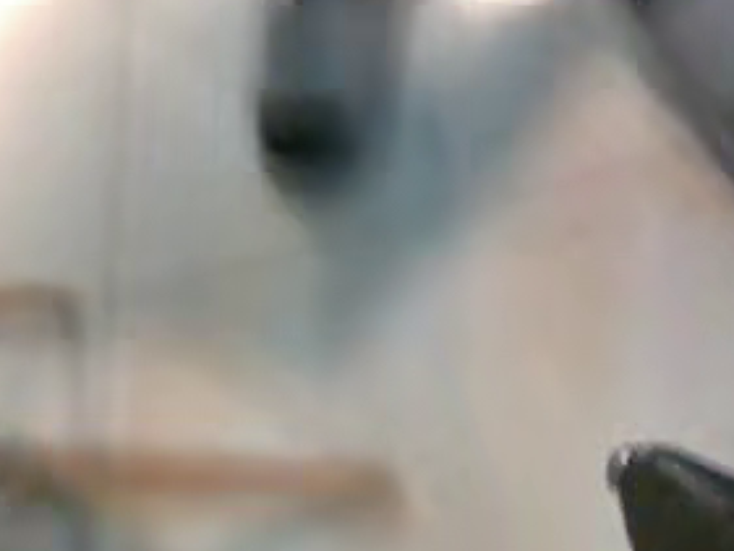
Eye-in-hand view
Of the point at (604, 40) and the point at (194, 63), the one farther from the camera is the point at (194, 63).
When the point at (231, 251) and the point at (408, 539) are compared by distance to the camera, the closer is the point at (408, 539).
Along the camera's viewing axis, the point at (304, 473) is 76 cm out.
Between the point at (408, 539) and the point at (304, 473), the distance is 10 cm.
The point at (210, 43) has a depth from the camera of 93 cm.
Looking through the camera, the point at (144, 207) is about 91 cm away.
The segment joining the point at (604, 40) and the point at (144, 207) has a length of 40 cm.
